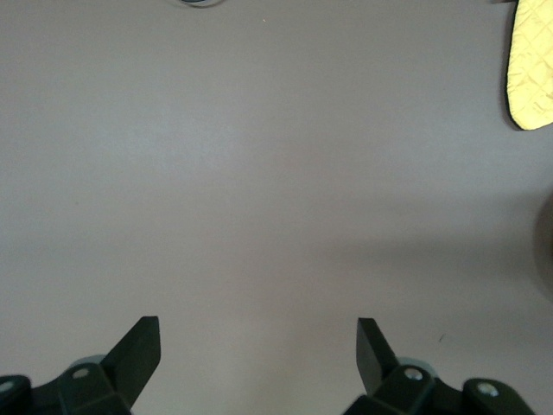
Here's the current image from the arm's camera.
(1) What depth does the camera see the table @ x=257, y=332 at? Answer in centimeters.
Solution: 66.0 cm
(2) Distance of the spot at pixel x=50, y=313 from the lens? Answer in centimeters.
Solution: 66.5 cm
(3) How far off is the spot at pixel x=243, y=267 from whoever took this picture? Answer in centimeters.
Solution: 64.2 cm
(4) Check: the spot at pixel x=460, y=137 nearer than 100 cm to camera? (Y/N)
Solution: Y
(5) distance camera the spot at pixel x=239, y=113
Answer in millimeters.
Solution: 605 mm
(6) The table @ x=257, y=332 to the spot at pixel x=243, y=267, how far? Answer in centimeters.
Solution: 13.5 cm
